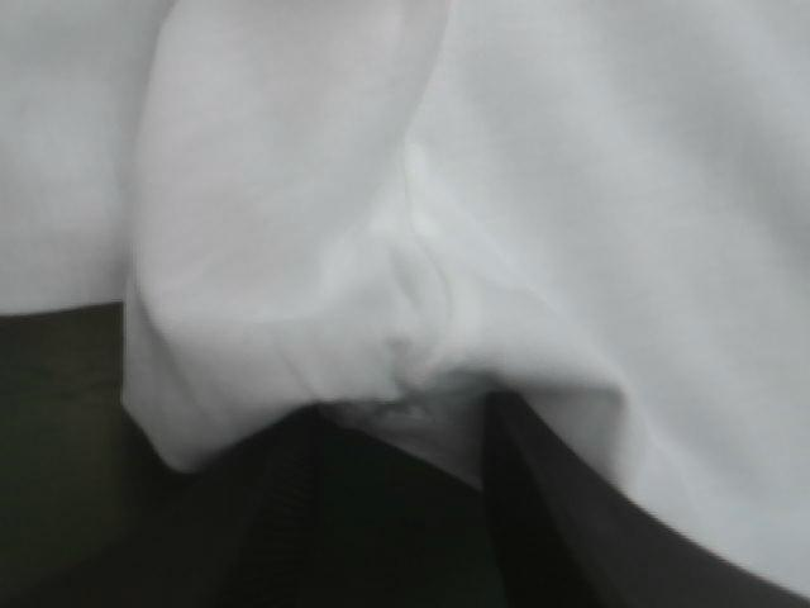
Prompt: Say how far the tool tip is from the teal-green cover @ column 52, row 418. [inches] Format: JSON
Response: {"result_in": 2.5}

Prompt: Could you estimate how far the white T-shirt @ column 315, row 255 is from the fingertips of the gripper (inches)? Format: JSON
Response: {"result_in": 1.6}

